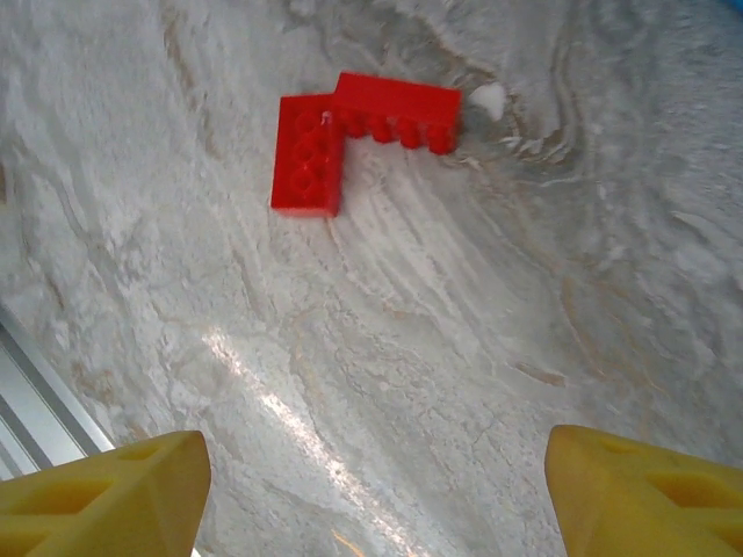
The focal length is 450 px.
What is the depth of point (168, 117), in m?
0.288
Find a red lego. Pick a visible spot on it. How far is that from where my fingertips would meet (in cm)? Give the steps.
Where the fingertips would meet: pixel (378, 450), depth ≈ 9.3 cm
Red lego: pixel (308, 167), depth ≈ 24.0 cm
Forward = object depth − fingertip depth = 24.0 − 9.3 = 14.7 cm
Right of the fingertips ≈ -3.5 cm
Down from the fingertips ≈ -9.4 cm
Total distance = √(forward² + right² + down²) = √(14.7² + (-3.5)² + (-9.4)²) = 17.8 cm
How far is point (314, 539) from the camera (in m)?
0.237
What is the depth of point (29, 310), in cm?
29.2
